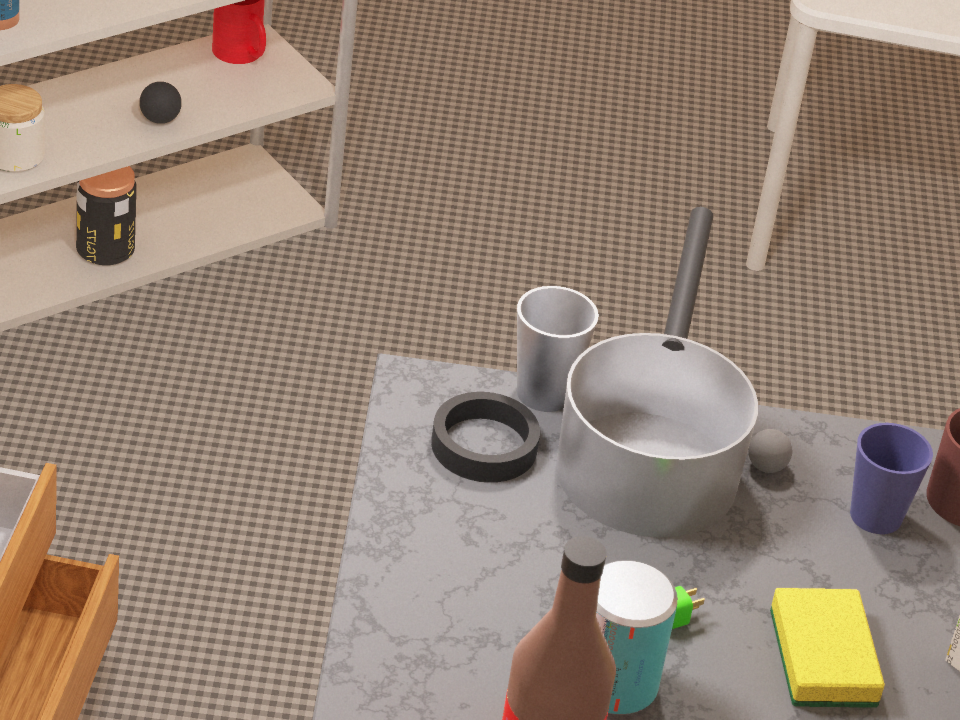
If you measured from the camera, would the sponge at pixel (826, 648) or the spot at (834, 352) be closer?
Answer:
the sponge at pixel (826, 648)
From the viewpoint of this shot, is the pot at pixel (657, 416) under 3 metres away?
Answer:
yes
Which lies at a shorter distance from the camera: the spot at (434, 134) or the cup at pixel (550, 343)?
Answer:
the cup at pixel (550, 343)
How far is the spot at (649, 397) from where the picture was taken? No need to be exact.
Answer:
2.4 metres
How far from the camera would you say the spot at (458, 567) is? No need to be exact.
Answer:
2.2 metres
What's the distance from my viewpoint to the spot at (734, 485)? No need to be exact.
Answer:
2.3 metres
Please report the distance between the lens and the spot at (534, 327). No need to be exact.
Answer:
2.4 metres
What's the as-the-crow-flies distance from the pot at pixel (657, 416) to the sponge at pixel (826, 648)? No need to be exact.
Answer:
0.3 metres
